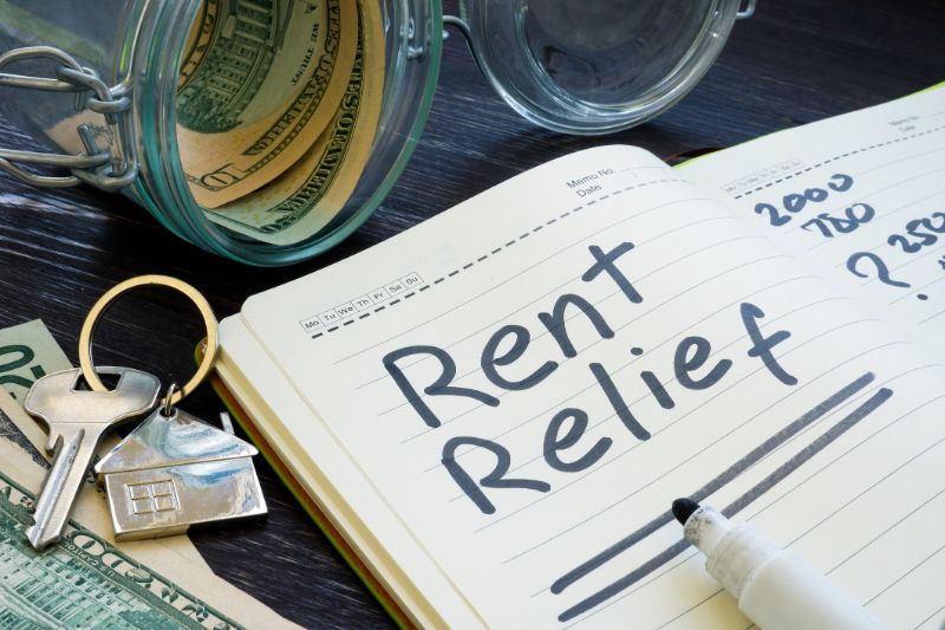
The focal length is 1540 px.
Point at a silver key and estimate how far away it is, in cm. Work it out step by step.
Location: (79, 434)
Edge pixels: (30, 540), (112, 368)
Apparent size = √((112 - 30)² + (540 - 368)²) = 191 px
Physical size ≈ 4.4 cm
Depth = focal length · physical size / apparent size = 1540 · 4.4 / 191 = 35.5 cm
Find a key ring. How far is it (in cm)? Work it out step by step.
Location: (150, 283)
Edge pixels: (82, 330), (219, 335)
Apparent size = √((219 - 82)² + (335 - 330)²) = 137 px
Physical size ≈ 3.3 cm
Depth = focal length · physical size / apparent size = 1540 · 3.3 / 137 = 37.1 cm
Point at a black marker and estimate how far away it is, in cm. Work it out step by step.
Location: (767, 577)
Edge pixels: (672, 511), (875, 629)
Apparent size = √((875 - 672)² + (629 - 511)²) = 235 px
Physical size ≈ 5.0 cm
Depth = focal length · physical size / apparent size = 1540 · 5.0 / 235 = 32.8 cm
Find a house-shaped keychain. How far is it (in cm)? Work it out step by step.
Location: (178, 478)
Edge pixels: (100, 484), (255, 471)
Apparent size = √((255 - 100)² + (484 - 471)²) = 156 px
Physical size ≈ 3.5 cm
Depth = focal length · physical size / apparent size = 1540 · 3.5 / 156 = 34.6 cm
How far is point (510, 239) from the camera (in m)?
0.41
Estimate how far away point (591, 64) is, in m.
0.49
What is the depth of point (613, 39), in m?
0.49
